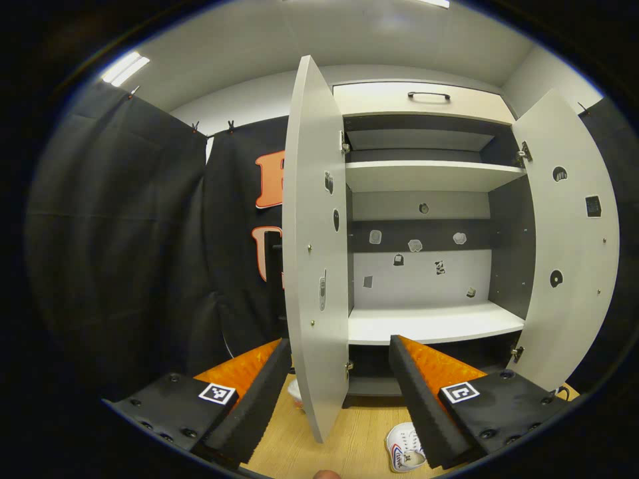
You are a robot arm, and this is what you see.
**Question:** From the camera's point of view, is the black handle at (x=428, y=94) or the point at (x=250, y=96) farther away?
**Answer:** The point at (x=250, y=96), it's more distant.

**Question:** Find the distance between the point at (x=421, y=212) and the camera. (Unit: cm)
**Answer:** Somewhere near 60.6 cm.

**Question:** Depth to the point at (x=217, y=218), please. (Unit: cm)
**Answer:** About 97.7 cm.

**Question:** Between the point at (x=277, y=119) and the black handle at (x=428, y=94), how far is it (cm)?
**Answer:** I get 80.4 cm.

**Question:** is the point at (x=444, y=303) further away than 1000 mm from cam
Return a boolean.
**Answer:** false

